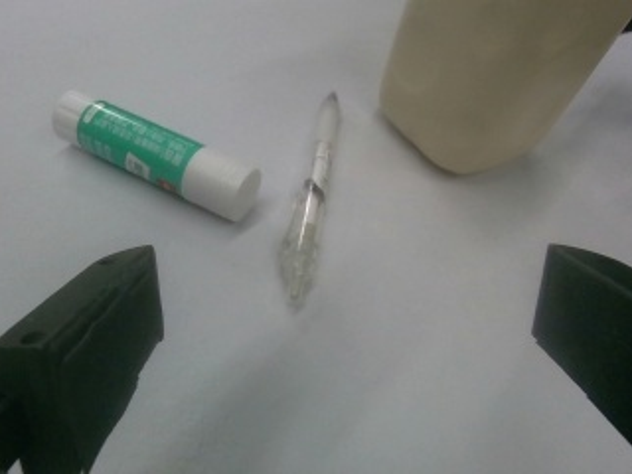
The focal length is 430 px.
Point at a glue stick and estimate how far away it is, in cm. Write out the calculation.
Pixel: (141, 147)
Edges: (56, 107), (253, 199)
Size in the image = sqrt((253 - 56)^2 + (199 - 107)^2) = 217 px
Actual size ≈ 9.8 cm
Depth = focal length * actual size / size in the image = 430 * 9.8 / 217 = 19.4 cm
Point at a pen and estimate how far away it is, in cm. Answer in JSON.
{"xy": [299, 251], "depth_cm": 17.9}
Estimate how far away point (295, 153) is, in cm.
23.0
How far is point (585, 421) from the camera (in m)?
0.161
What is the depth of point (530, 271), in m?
0.204
